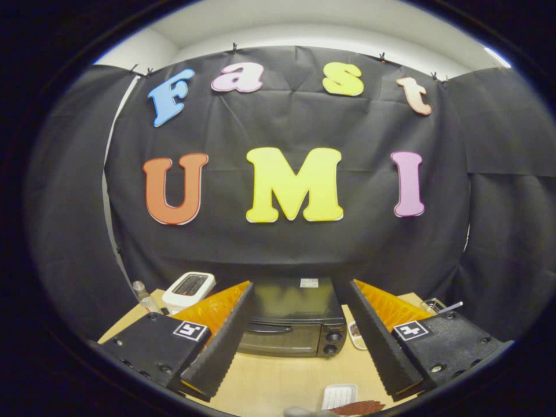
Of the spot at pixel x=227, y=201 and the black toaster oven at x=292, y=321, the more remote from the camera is the spot at pixel x=227, y=201.
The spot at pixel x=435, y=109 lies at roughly 53.8 cm from the camera.
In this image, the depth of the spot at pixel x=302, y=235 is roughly 66.0 cm.
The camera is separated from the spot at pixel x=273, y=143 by 66.0 cm.
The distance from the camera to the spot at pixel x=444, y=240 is 58.9 cm.
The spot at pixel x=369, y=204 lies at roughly 63.4 cm from the camera.
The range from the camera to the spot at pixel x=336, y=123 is 63.2 cm.
